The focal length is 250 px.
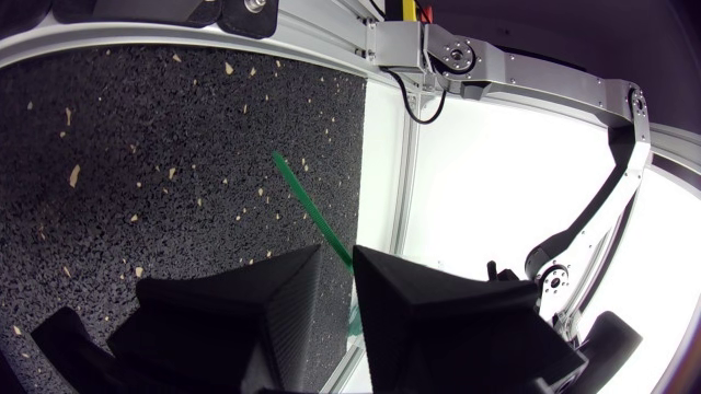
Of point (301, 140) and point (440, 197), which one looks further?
point (440, 197)

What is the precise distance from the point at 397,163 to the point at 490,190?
293mm

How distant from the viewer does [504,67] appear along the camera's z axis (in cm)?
20.7

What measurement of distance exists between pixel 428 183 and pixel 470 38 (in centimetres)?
53.5

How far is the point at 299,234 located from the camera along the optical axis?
241 mm

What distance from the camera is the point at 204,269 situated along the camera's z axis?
13.8 centimetres

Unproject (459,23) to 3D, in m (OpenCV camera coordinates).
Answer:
(1.244, -1.685, 1.985)

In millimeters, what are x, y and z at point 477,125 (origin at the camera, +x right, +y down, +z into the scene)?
(375, -163, 597)

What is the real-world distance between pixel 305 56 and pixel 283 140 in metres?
0.073

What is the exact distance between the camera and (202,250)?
136 millimetres

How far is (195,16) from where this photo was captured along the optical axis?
0.239ft

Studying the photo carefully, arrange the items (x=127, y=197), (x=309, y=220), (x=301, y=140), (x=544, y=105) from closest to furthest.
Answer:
(x=127, y=197) → (x=301, y=140) → (x=309, y=220) → (x=544, y=105)

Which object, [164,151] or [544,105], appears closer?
[164,151]

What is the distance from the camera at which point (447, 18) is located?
2021mm

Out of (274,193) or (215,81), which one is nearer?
(215,81)

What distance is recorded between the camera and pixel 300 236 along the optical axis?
9.57 inches

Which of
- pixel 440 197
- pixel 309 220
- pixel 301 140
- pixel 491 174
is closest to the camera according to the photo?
pixel 301 140

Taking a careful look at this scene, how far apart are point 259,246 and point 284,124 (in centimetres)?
10.0

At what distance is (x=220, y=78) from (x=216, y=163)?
5.2 centimetres

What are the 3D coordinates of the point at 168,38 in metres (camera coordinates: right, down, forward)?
(-0.085, -0.072, 0.085)

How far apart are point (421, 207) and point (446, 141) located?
0.216m

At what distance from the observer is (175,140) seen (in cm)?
10.9

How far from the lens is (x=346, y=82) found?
27.3cm
